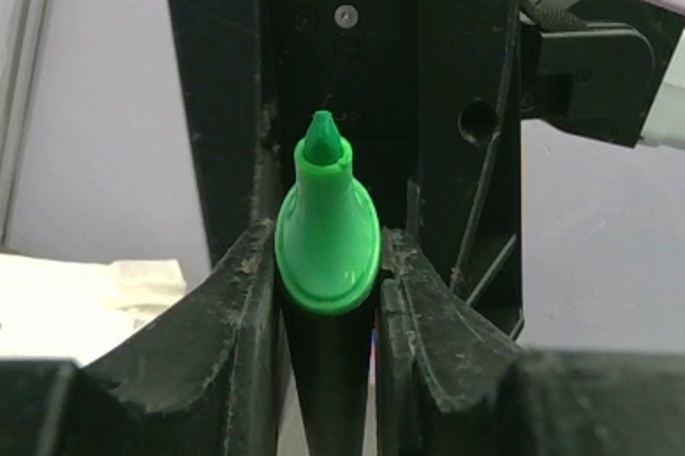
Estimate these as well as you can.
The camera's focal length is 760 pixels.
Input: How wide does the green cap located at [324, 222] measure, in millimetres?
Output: approx. 15 millimetres
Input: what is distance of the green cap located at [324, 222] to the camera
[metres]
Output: approx. 0.113 metres
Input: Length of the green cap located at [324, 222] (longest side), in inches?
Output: approx. 1.2 inches
